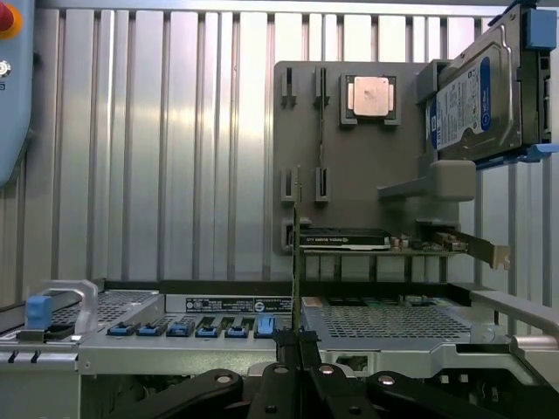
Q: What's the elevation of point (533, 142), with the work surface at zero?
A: ~15.6 cm
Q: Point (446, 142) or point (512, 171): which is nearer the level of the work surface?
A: Point (512, 171)
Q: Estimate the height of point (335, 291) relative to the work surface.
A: ~1.7 cm
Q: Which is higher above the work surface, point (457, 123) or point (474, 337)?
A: Point (474, 337)
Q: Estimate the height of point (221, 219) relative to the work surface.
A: ~0.0 cm
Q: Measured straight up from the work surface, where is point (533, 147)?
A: ~16.4 cm
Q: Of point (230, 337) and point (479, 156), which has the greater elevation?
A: Point (230, 337)
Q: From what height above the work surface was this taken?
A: ~38.7 cm
